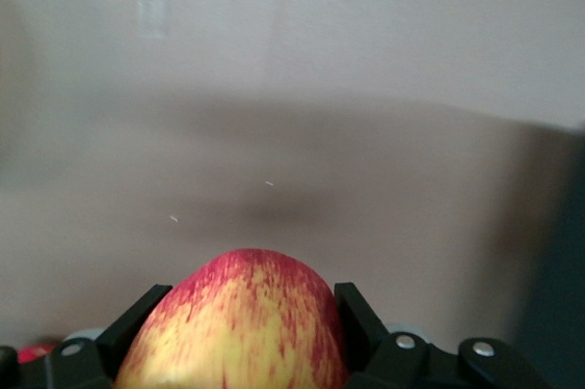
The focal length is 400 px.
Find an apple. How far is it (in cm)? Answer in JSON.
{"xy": [250, 322], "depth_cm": 10.0}
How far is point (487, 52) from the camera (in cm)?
32.8
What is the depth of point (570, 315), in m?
0.388
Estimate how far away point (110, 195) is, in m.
0.346
